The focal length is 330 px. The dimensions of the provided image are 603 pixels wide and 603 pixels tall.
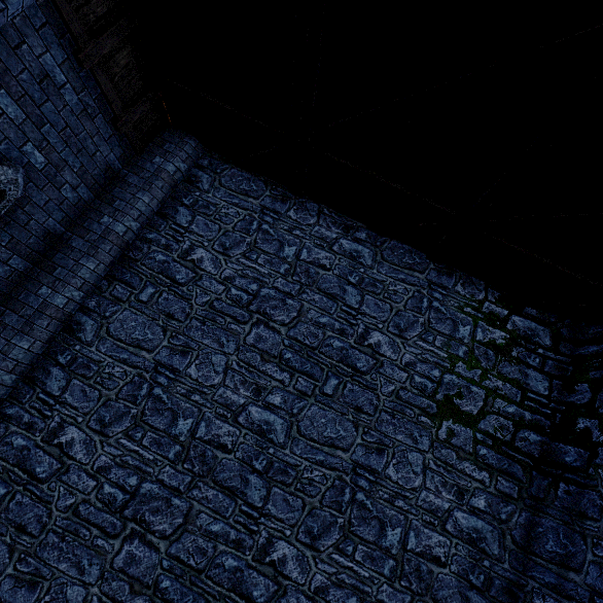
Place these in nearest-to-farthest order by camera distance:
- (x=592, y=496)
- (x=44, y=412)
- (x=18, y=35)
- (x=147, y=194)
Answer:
(x=18, y=35), (x=592, y=496), (x=44, y=412), (x=147, y=194)

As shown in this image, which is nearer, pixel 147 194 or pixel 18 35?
pixel 18 35

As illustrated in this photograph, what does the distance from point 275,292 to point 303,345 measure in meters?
1.07

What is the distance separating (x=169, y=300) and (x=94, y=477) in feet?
9.19

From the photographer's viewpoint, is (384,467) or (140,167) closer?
(384,467)

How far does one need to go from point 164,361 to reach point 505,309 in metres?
6.17

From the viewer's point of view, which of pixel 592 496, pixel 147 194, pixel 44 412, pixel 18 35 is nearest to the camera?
pixel 18 35

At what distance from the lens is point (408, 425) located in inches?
210

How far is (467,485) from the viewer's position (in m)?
5.10

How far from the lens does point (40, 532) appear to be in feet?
15.0

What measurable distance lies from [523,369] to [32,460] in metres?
7.93

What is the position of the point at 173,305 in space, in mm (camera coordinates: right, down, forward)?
(-2197, 57, 5714)

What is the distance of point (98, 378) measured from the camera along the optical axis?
525 cm

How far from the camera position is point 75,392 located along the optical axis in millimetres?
5167

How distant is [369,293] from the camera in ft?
19.8

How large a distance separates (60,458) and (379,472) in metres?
4.72

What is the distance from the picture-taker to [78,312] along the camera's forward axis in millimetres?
5569

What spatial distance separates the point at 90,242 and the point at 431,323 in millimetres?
6092

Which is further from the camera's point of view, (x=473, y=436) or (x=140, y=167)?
(x=140, y=167)

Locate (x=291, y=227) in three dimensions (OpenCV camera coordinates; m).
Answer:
(-0.18, -1.43, 6.36)

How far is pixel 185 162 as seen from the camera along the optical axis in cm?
643

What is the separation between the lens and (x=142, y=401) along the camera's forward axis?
17.0 ft

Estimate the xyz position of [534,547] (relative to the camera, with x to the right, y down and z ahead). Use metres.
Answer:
(3.34, 3.52, 4.66)
